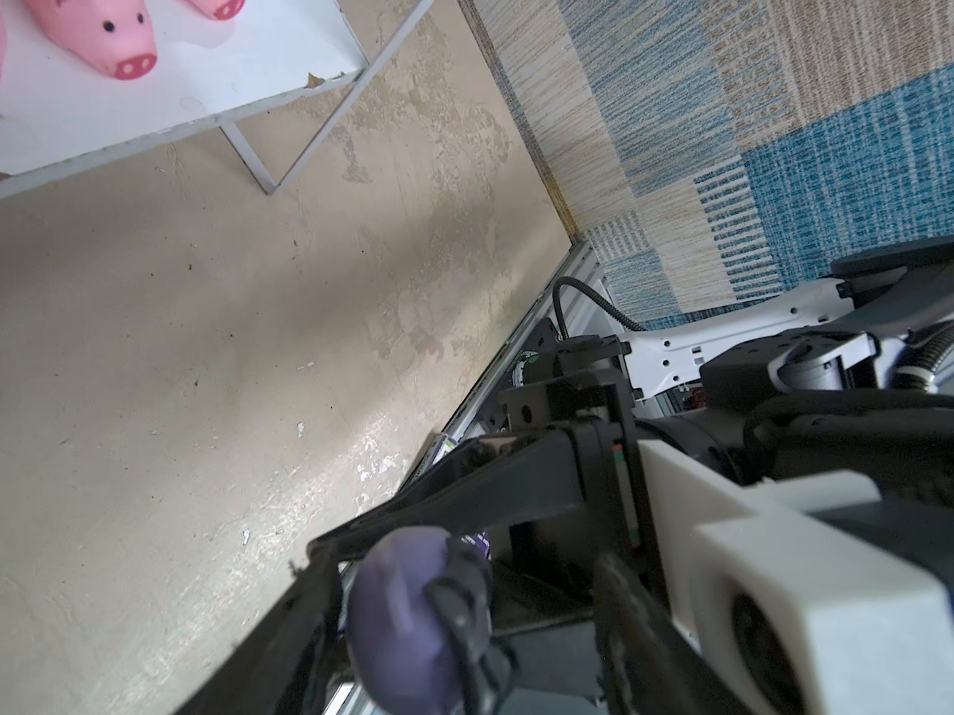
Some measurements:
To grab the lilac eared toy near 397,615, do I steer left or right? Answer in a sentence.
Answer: To reach the lilac eared toy near 397,615, the hand has to go left.
